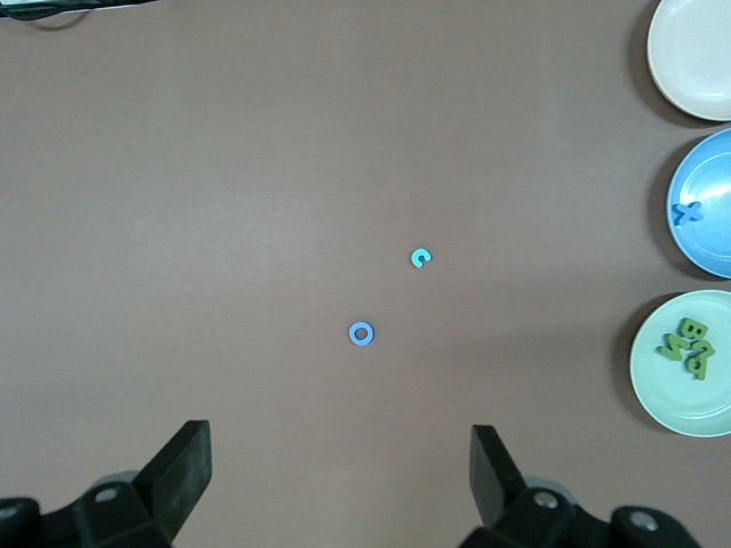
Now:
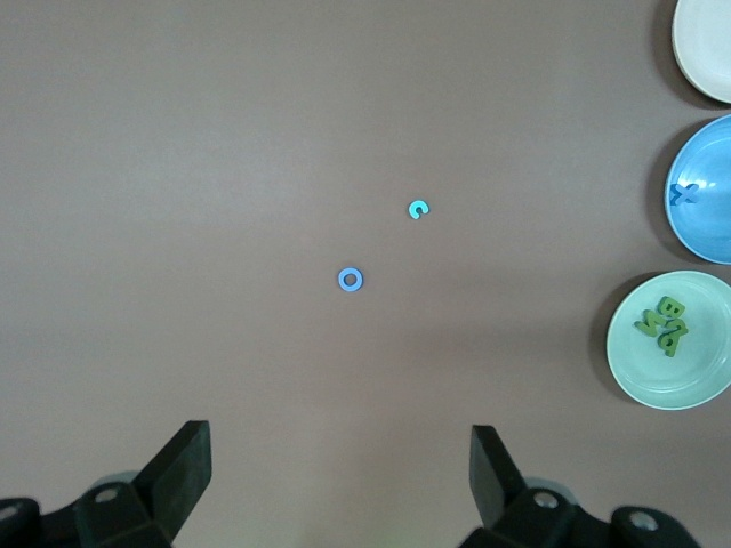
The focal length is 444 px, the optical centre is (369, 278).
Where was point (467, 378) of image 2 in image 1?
[490, 422]
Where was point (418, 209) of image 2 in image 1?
[420, 257]
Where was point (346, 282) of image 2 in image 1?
[357, 336]
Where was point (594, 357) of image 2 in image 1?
[619, 387]
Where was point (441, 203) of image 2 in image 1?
[443, 249]
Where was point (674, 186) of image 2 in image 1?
[675, 206]
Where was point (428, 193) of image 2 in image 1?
[429, 241]
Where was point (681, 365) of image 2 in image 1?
[713, 389]
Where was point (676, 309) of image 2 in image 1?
[699, 330]
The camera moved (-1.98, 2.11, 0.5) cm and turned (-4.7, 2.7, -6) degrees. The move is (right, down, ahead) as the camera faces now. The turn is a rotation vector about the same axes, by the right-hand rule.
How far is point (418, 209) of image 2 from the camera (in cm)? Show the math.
In image 1: (420, 257)
Lens distortion: small
Without the rotation = (420, 257) rotated by (4.7, -2.7, 6) degrees = (403, 225)
Shift in y = 225 - 209 = 16 px
Pixels from centre = 225 - 278 = -53 px
Depth = (focal length * move down - pixels from centre * move ahead) / shift = (444 * 2.11 - (-53) * 0.5) / 16 = (936.84 - (-26.5)) / 16 = 963.34 / 16 = 60.2 cm
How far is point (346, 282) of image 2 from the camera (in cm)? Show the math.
In image 1: (357, 336)
Lens distortion: small
Without the rotation = (357, 336) rotated by (4.7, -2.7, 6) degrees = (332, 297)
Shift in y = 297 - 282 = 15 px
Pixels from centre = 297 - 278 = 19 px
Depth = (focal length * move down - pixels from centre * move ahead) / shift = (444 * 2.11 - 19 * 0.5) / 15 = (936.84 - 9.5) / 15 = 927.34 / 15 = 61.8 cm
